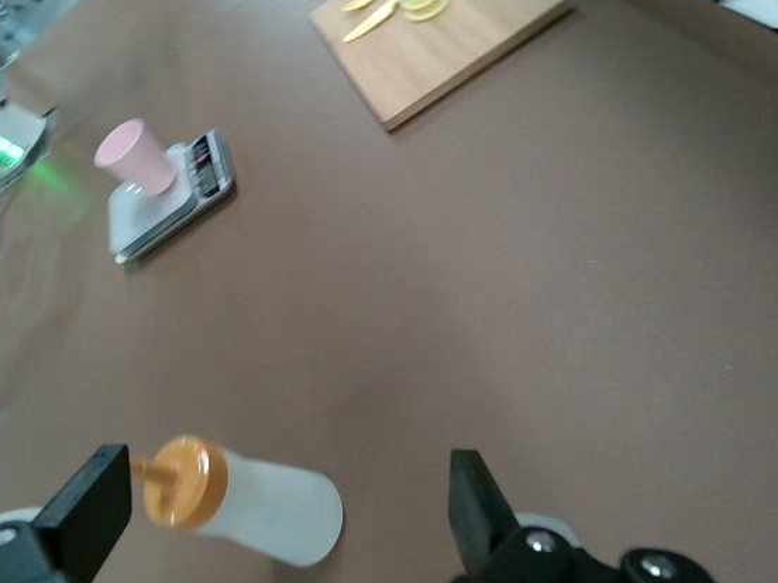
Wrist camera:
**A curtain is lowered over the photo from its top edge. Which of the orange cap at (188, 504) or the pink cup gets covered first?**
The pink cup.

**Sorting objects by depth in ascending order, with depth measured from the camera, which comes first, the orange cap at (188, 504) or the pink cup?**
The orange cap.

**If the camera fired its flash, would the orange cap at (188, 504) catch more of that light than the pink cup?**
Yes.

**If this photo were rotated 180 degrees, which side would the pink cup be on, left or right?**
Right.

